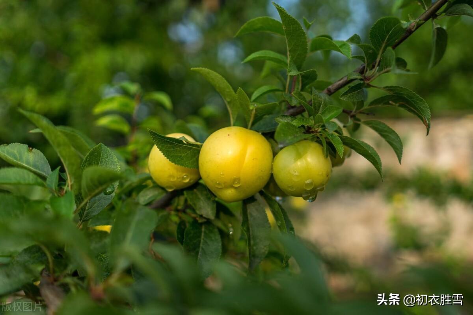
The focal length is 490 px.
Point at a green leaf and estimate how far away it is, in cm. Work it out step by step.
Pixel: (60, 149)
Endpoints: (20, 109), (80, 187)
Size in the image = sqrt((80 - 20)**2 + (187 - 109)**2) = 98 px
Actual size ~ 4.4 cm
Distance from the camera = focal length * actual size / size in the image = 490 * 4.4 / 98 = 22.0 cm
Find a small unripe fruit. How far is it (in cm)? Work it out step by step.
Pixel: (235, 163)
Endpoints: (215, 194), (254, 131)
Size in the image = sqrt((254 - 215)**2 + (194 - 131)**2) = 74 px
Actual size ~ 4.0 cm
Distance from the camera = focal length * actual size / size in the image = 490 * 4.0 / 74 = 26.5 cm
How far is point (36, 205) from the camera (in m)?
0.221
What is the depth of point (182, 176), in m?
0.287
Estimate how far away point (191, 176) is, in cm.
29.0
